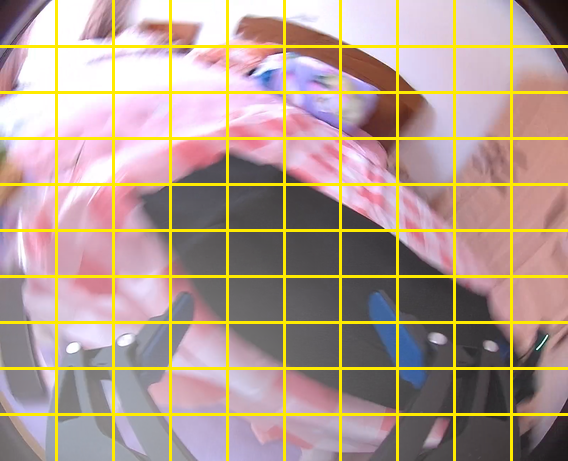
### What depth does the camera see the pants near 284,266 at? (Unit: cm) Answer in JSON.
{"estimate_cm": 17.1}

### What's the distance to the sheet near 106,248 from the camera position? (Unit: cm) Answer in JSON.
{"estimate_cm": 13.9}

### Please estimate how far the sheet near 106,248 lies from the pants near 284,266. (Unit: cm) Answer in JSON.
{"estimate_cm": 15.3}

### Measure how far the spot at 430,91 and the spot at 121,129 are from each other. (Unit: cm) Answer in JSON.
{"estimate_cm": 193.9}

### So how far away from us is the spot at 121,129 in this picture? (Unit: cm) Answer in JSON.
{"estimate_cm": 34.0}

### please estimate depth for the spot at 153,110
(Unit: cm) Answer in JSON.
{"estimate_cm": 43.6}

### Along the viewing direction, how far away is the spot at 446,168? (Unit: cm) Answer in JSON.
{"estimate_cm": 142.4}

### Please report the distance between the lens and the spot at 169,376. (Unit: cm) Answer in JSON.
{"estimate_cm": 11.5}

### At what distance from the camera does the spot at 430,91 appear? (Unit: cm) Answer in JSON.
{"estimate_cm": 115.4}

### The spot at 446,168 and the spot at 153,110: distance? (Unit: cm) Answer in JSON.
{"estimate_cm": 200.8}

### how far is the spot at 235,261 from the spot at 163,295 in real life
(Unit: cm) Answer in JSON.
{"estimate_cm": 6.1}

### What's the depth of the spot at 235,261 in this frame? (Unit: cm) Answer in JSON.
{"estimate_cm": 14.8}

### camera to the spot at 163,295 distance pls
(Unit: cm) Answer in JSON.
{"estimate_cm": 13.7}

